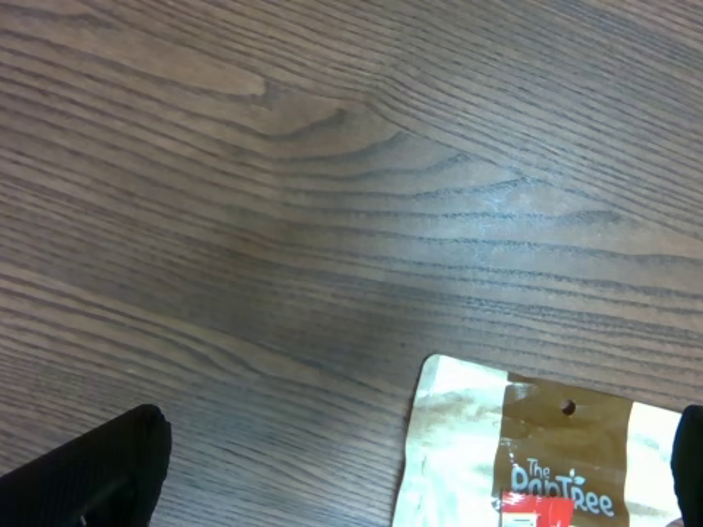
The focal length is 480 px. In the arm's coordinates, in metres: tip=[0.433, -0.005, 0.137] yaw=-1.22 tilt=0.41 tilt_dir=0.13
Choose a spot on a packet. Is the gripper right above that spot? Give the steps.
Packet: at (511, 434)
Going straight down, the gripper lands at: (386, 315)
Offset right in the picture ~ 0.066 m
Offset up in the picture ~ -0.062 m
Picture right, in the arm's axes = (cos(yaw), sin(yaw)) = (cos(-1.22), sin(-1.22)) = (0.344, -0.939)
Picture up, in the arm's axes = (-sin(yaw), cos(yaw)) = (0.939, 0.344)
Move = offset right * picture right + offset up * picture up = 0.066 * (0.344, -0.939) + (-0.062) * (0.939, 0.344) = (-0.036, -0.083) m
Goal = tip + move = (0.433, -0.005) + (-0.036, -0.083) = (0.397, -0.088) m
Distance to move = sqrt((-0.036)**2 + (-0.083)**2) = 0.090 m
Lined up (within 0.02 m)? 0.090 >= 0.02, so no
